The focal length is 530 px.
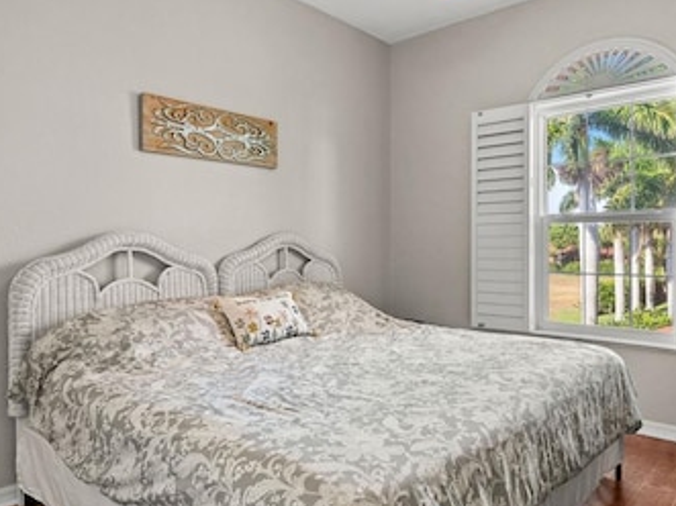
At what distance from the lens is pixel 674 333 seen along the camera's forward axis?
300 centimetres

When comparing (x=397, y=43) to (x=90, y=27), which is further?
(x=397, y=43)

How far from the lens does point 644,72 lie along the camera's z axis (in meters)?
3.08

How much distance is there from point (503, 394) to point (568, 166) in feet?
7.30

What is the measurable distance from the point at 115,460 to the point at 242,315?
41.7 inches

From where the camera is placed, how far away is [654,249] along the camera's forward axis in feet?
10.4

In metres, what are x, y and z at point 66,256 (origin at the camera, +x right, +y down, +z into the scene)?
(-1.26, 0.01, 2.55)

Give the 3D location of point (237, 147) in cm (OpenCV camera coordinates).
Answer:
(-61, -65, 332)

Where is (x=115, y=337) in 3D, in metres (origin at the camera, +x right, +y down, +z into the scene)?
(-0.93, 0.36, 2.31)

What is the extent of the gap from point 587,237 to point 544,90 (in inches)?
40.0

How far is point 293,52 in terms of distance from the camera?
144 inches

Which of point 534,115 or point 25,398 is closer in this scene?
point 25,398

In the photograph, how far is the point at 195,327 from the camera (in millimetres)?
2543

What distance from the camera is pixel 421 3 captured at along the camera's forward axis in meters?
3.66

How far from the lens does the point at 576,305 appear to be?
137 inches

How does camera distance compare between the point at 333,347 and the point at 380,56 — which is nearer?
the point at 333,347

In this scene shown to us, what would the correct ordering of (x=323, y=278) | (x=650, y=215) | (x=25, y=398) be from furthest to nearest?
1. (x=323, y=278)
2. (x=650, y=215)
3. (x=25, y=398)

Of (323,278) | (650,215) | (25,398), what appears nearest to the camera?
(25,398)

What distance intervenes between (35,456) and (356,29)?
3468 mm

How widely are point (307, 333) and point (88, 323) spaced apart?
109 cm

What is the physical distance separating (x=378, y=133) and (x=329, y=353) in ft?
7.55

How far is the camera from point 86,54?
2.71 m

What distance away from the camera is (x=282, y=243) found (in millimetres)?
3534
